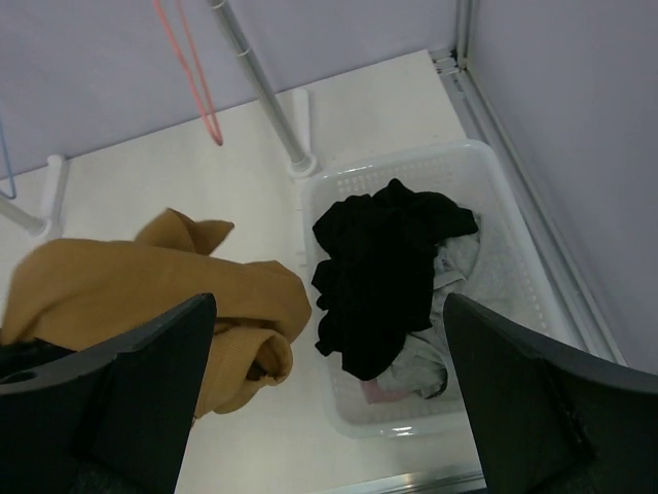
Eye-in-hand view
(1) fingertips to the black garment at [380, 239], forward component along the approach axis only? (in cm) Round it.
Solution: It's 21cm.
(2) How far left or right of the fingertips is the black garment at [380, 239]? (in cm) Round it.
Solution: 5cm right to line up with the black garment at [380, 239].
